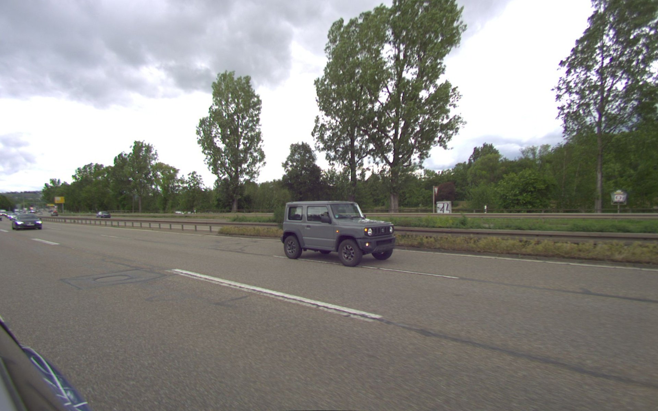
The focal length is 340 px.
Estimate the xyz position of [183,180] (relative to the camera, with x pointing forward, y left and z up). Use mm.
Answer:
(74399, 30556, 5019)

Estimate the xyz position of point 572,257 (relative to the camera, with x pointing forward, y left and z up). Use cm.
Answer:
(876, -636, -132)

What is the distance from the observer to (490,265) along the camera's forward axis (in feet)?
26.4

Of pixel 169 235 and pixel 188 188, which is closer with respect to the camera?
pixel 169 235

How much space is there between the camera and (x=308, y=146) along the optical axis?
4969 centimetres

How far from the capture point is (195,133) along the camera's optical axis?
2268 inches

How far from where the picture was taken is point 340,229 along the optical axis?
33.8 feet

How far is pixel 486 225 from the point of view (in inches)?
443

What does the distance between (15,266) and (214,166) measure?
174 ft

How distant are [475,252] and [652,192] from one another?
3075cm

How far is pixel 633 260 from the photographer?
8.03 metres

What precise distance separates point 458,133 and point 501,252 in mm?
27549

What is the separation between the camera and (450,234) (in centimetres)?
1130

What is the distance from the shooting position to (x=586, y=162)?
33.1m

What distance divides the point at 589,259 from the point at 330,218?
6703 mm

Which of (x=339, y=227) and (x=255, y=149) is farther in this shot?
(x=255, y=149)

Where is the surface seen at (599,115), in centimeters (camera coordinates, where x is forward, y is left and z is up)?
(2915, -2351, 733)

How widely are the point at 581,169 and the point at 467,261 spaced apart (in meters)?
32.6

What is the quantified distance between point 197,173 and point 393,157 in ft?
172

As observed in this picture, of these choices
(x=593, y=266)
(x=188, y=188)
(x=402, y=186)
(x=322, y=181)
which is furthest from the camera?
(x=188, y=188)

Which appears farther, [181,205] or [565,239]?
[181,205]

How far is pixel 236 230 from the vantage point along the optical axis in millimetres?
18763

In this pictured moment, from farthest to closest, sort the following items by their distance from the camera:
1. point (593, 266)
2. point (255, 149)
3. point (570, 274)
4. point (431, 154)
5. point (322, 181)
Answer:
point (255, 149)
point (322, 181)
point (431, 154)
point (593, 266)
point (570, 274)
